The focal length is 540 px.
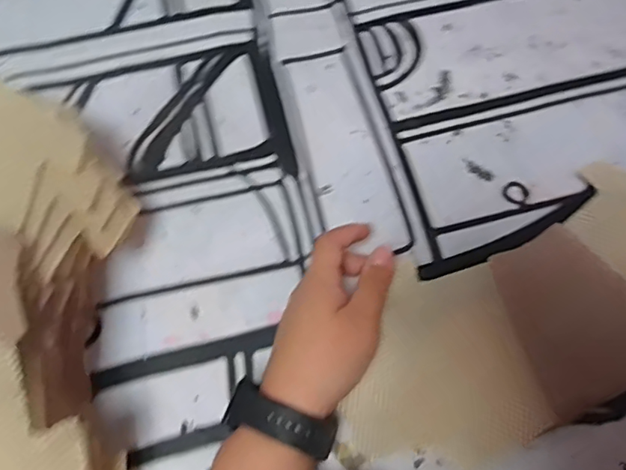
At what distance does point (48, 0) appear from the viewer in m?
0.529

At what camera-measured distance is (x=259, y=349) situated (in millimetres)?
382

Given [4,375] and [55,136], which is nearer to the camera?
[4,375]

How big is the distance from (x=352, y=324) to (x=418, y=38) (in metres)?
0.302

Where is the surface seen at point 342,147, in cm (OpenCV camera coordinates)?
(2.4, -7.2, 45.3)

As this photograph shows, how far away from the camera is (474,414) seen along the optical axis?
35.6 cm

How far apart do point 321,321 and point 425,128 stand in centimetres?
22.1

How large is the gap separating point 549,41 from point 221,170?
0.312 metres

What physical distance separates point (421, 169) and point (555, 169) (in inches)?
4.34

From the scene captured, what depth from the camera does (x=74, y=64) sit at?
488mm

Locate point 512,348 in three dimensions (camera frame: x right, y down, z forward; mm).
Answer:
(135, 78, 365)

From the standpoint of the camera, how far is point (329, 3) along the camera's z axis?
0.520m

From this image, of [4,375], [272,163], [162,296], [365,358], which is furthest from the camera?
[272,163]

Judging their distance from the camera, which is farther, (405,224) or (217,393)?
(405,224)

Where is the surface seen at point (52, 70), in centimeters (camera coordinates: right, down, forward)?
(-22.8, -14.3, 48.1)

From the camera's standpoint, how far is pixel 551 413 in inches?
13.96

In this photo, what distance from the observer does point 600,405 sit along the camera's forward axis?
14.33 inches

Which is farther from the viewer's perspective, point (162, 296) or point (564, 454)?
point (162, 296)

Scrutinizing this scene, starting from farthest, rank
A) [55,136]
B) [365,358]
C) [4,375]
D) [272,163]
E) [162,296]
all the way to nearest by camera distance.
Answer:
[272,163] → [162,296] → [55,136] → [365,358] → [4,375]

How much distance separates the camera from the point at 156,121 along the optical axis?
0.463m

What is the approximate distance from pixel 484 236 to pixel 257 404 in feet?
0.725

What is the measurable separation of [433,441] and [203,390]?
15.9cm

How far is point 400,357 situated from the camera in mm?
362
